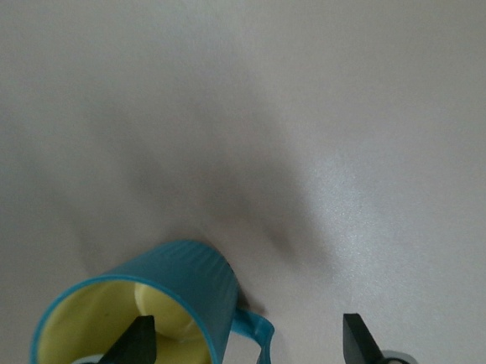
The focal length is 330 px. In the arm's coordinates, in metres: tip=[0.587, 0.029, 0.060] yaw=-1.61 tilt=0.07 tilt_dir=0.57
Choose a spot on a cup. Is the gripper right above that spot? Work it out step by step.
Cup: at (181, 283)
Spot straight below the gripper: (257, 284)
Error right in the image ≈ -0.033 m
Error up in the image ≈ 0.021 m
Image right, in the arm's axes = (cos(yaw), sin(yaw)) = (cos(-1.61), sin(-1.61)) = (-0.039, -0.999)
Image up, in the arm's axes = (-sin(yaw), cos(yaw)) = (0.999, -0.039)
Move = error right · image right + error up · image up = -0.033 · (-0.039, -0.999) + 0.021 · (0.999, -0.039) = (0.022, 0.032) m
Target = tip + move = (0.587, 0.029) + (0.022, 0.032) = (0.609, 0.061) m
Distance to move = √(0.022² + 0.032²) = 0.039 m
Lined up (within 0.02 m)? 0.039 ≥ 0.02, so no
